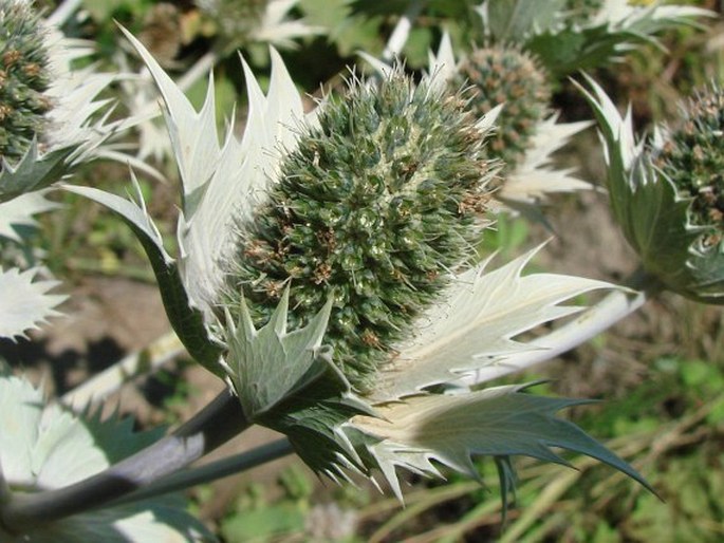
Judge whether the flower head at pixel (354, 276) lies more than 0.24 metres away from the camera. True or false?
False.
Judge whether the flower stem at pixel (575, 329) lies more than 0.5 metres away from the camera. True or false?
False.
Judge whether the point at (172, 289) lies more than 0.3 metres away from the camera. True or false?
False.
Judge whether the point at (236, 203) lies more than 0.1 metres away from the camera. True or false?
True.
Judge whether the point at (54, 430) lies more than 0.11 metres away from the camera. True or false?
True.
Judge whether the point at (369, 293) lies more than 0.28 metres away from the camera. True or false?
False.
